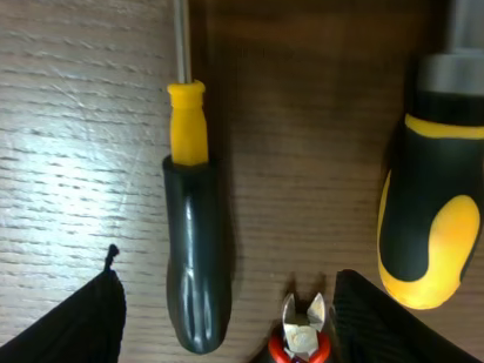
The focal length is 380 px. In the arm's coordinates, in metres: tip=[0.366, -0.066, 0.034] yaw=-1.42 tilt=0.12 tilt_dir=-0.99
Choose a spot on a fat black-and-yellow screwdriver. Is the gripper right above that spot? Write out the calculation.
Fat black-and-yellow screwdriver: pixel (437, 210)
Going straight down, the gripper lands at: (216, 233)
Error right in the picture: about 0.065 m
Error up in the picture: about 0.012 m
Picture right, in the arm's axes = (cos(yaw), sin(yaw)) = (cos(-1.42), sin(-1.42)) = (0.150, -0.989)
Picture up, in the arm's axes = (-sin(yaw), cos(yaw)) = (0.989, 0.150)
Move = error right * picture right + error up * picture up = 0.065 * (0.150, -0.989) + 0.012 * (0.989, 0.150) = (0.022, -0.062) m
Goal = tip + move = (0.366, -0.066) + (0.022, -0.062) = (0.388, -0.128) m
Distance to move = sqrt(0.022^2 + (-0.062)^2) = 0.066 m
Lined up (within 0.02 m)? 0.066 >= 0.02, so no
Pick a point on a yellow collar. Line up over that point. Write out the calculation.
Yellow collar: pixel (189, 130)
Going straight down, the gripper lands at: (216, 233)
Error right in the picture: about -0.007 m
Error up in the picture: about 0.034 m
Picture right, in the arm's axes = (cos(yaw), sin(yaw)) = (cos(-1.42), sin(-1.42)) = (0.150, -0.989)
Picture up, in the arm's axes = (-sin(yaw), cos(yaw)) = (0.989, 0.150)
Move = error right * picture right + error up * picture up = -0.007 * (0.150, -0.989) + 0.034 * (0.989, 0.150) = (0.033, 0.012) m
Goal = tip + move = (0.366, -0.066) + (0.033, 0.012) = (0.399, -0.054) m
Distance to move = sqrt(0.033^2 + 0.012^2) = 0.035 m
Lined up before the move (within 0.02 m)? 0.035 >= 0.02, so no
